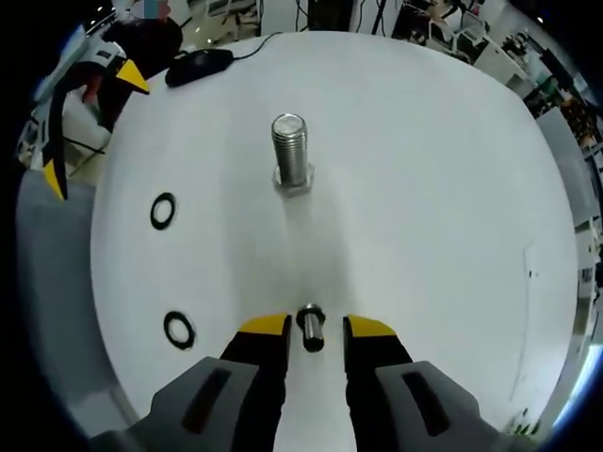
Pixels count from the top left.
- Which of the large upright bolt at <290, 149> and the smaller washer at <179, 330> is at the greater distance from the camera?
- I think the smaller washer.
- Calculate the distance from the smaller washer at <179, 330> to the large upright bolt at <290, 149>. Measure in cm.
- I'd say 16.8 centimetres.
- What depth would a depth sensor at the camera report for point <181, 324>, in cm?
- It's roughly 13.1 centimetres from the lens.
